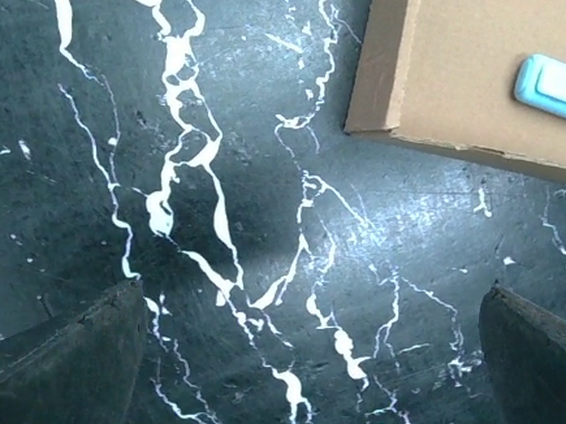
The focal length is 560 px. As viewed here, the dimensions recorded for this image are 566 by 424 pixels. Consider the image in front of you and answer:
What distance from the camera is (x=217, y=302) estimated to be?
27.3cm

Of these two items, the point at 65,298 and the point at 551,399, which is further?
the point at 65,298

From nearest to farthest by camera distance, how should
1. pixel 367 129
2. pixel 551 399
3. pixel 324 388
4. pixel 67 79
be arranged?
pixel 551 399 < pixel 367 129 < pixel 67 79 < pixel 324 388

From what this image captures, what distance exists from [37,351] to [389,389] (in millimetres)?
227

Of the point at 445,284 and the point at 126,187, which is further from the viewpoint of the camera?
the point at 445,284

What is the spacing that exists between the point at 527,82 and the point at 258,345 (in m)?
0.183

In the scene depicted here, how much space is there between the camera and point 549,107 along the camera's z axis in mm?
267

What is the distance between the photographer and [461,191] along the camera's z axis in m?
0.282

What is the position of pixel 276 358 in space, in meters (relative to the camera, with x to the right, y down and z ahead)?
(-0.003, 0.073, 0.280)

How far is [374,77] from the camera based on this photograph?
0.766ft

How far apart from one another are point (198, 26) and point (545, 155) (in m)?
0.183

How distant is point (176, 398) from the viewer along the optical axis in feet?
0.904

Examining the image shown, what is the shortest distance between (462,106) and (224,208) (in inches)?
4.99

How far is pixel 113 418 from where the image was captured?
5.10 inches

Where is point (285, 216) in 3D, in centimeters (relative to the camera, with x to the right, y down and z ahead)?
(0.2, 0.2, 27.2)

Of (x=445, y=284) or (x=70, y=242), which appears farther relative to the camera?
(x=445, y=284)

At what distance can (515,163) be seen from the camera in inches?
9.23

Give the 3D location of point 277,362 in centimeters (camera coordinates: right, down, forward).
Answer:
(-0.2, 7.5, 28.0)

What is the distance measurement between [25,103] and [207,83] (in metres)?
0.078

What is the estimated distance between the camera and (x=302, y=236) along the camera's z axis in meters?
0.274

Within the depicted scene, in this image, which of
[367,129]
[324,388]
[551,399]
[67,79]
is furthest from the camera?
[324,388]

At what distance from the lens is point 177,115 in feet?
0.852

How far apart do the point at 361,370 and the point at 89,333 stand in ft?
0.647
